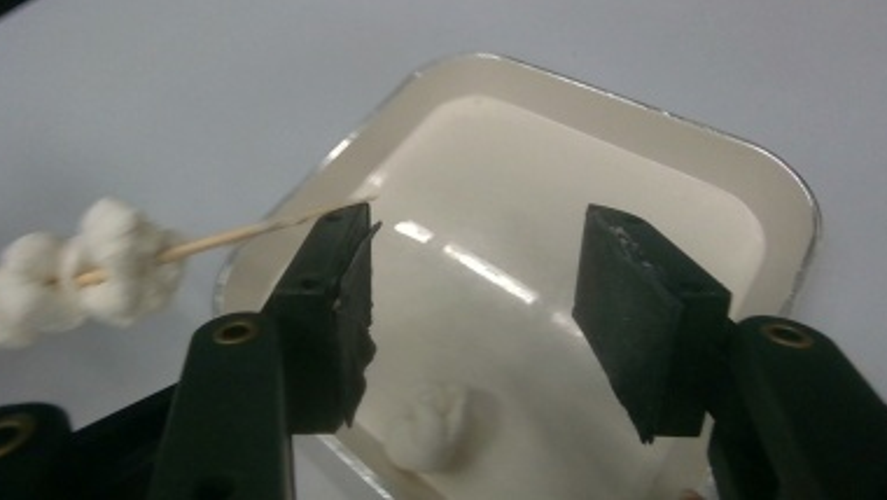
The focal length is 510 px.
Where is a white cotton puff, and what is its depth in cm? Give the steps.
Position in the image: (425, 433)
Edges: (407, 468), (449, 384)
Apparent size = √((449 - 407)² + (468 - 384)²) = 94 px
Actual size ≈ 2.6 cm
Depth = focal length · actual size / apparent size = 510 · 2.6 / 94 = 14.1 cm
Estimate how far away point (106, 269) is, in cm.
9.4
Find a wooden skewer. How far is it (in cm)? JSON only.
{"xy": [173, 253], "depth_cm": 10.4}
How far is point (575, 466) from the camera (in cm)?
13.7
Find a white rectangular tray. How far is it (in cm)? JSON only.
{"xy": [498, 143], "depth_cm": 20.5}
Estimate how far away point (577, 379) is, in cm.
14.9
